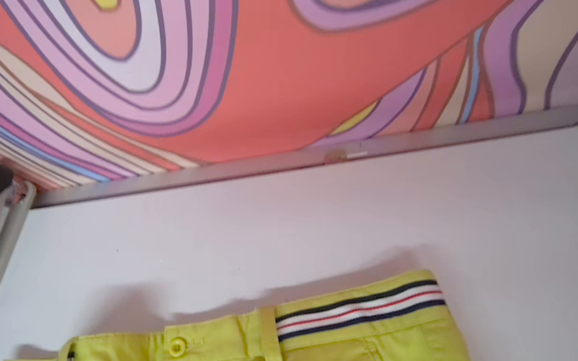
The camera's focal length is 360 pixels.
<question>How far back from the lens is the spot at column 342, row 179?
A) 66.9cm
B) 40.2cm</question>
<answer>B)</answer>
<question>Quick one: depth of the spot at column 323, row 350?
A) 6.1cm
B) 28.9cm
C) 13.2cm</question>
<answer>B)</answer>
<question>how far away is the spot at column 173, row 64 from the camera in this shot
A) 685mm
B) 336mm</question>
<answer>B)</answer>
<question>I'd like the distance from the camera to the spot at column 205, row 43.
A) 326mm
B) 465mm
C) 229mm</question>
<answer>A)</answer>
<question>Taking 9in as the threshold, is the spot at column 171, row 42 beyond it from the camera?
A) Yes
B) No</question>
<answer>A)</answer>
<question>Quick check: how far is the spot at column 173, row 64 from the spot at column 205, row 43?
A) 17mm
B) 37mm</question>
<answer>B)</answer>
